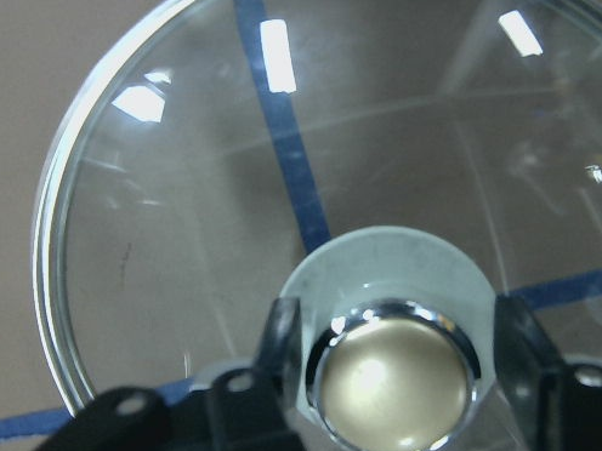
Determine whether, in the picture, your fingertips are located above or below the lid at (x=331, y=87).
The fingertips appear below the lid at (x=331, y=87) in the picture.
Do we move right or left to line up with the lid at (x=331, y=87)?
Relative to the end effector, the lid falls on the left.
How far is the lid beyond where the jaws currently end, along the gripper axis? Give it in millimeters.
Along where the gripper points, the separation between its tips and the lid is 48 millimeters.
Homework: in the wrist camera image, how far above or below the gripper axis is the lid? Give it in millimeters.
Looking through the wrist camera, the vertical separation between the gripper's forward line and the lid is 66 millimeters up.
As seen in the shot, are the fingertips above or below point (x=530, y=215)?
In the shot, the fingertips are below point (x=530, y=215).
